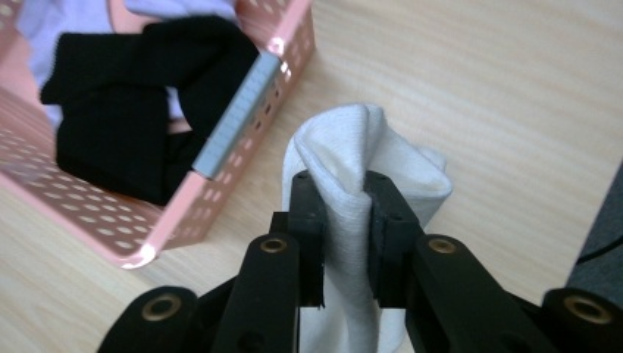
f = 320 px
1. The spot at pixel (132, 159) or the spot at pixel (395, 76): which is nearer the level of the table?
The spot at pixel (395, 76).
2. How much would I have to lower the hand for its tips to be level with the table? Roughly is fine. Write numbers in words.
One hundred thirty-three millimetres.
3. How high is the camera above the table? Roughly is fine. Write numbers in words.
Two hundred forty-five millimetres.
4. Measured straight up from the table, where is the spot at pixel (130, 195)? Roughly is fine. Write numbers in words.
Seventeen millimetres.
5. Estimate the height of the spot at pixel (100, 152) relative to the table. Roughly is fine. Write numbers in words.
Thirty-one millimetres.
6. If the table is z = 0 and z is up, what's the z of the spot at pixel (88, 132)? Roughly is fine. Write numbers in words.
Thirty-four millimetres.
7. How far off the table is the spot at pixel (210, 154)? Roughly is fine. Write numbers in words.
Eighty-three millimetres.
